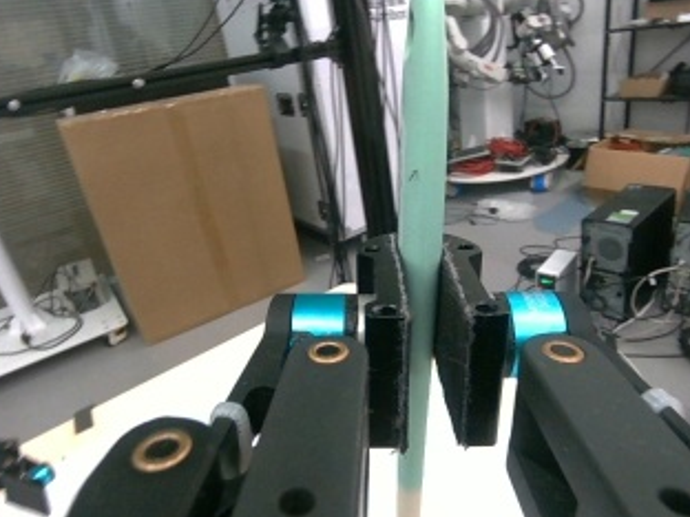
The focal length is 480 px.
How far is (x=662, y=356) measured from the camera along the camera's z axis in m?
1.394

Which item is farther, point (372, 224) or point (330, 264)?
point (330, 264)

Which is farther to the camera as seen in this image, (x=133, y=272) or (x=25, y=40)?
(x=25, y=40)

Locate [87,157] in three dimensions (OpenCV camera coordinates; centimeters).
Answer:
(-88.3, -34.6, 168.1)

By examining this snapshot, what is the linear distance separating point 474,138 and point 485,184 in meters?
0.318

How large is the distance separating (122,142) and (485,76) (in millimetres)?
2016

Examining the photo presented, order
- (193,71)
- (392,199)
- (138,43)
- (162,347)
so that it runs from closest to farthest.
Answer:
1. (193,71)
2. (392,199)
3. (162,347)
4. (138,43)

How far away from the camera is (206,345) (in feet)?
6.253

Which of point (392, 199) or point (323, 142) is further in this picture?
point (392, 199)

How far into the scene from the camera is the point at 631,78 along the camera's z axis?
2.699m

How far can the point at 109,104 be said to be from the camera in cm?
181.5

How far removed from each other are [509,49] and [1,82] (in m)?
2.688

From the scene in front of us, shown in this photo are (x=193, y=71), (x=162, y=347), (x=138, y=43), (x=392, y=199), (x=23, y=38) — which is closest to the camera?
(x=193, y=71)

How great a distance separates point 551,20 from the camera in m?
2.894

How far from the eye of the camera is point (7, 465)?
0.352 meters

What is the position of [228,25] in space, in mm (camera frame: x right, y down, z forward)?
(-578, -1168, 2418)

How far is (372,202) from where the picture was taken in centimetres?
155.1

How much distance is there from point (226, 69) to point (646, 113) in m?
2.775

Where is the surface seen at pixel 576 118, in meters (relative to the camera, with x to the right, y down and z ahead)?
(1.581, -0.961, 3.208)

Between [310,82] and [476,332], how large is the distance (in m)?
1.385

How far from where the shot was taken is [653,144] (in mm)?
2416

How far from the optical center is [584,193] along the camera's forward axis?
8.911 feet

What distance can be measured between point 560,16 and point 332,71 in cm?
229.9
